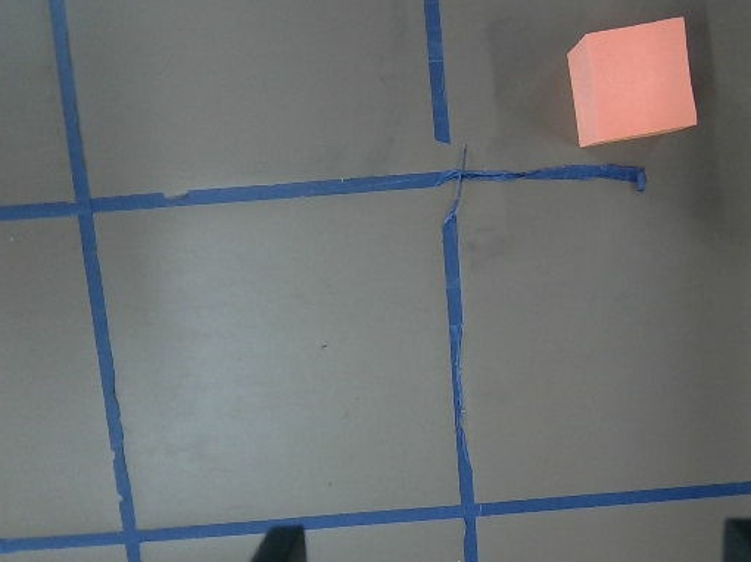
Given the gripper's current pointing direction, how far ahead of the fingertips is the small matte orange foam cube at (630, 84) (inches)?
about 10.0 in
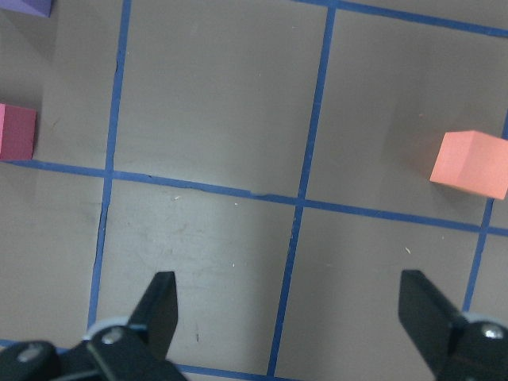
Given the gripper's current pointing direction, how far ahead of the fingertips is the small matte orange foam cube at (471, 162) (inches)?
about 10.3 in
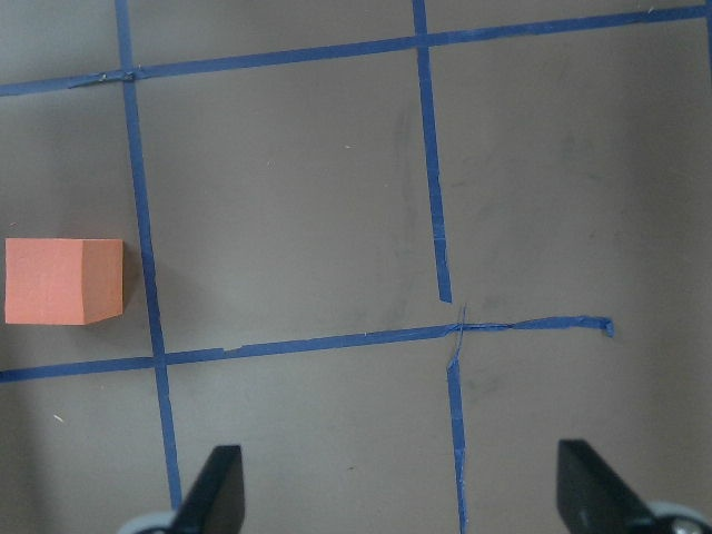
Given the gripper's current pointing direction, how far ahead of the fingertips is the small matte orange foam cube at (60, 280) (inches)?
about 8.3 in
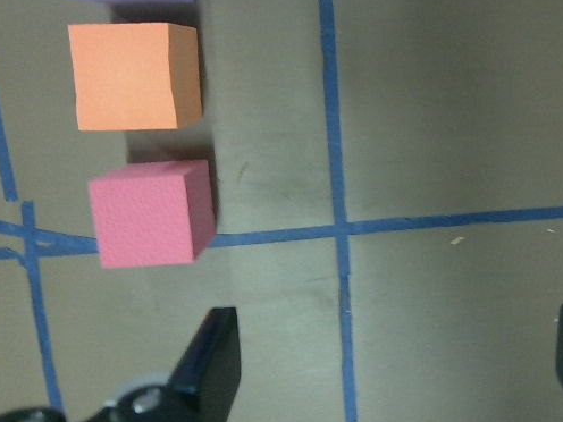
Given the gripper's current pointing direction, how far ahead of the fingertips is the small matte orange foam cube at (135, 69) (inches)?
about 6.6 in
